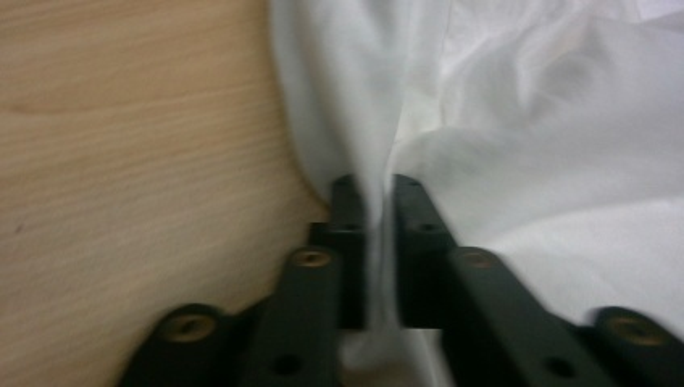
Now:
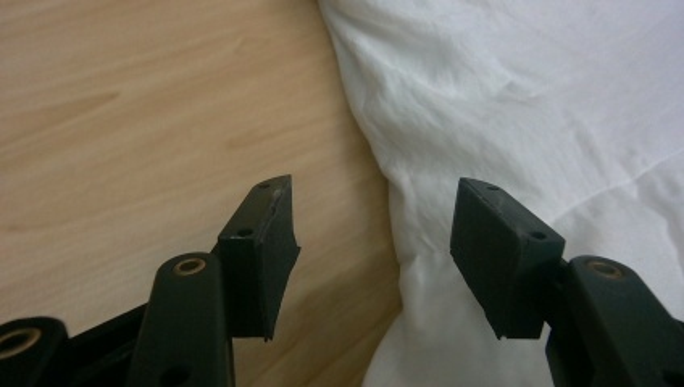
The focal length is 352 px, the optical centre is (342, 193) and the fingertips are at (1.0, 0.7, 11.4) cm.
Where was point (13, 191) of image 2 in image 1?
[19, 64]
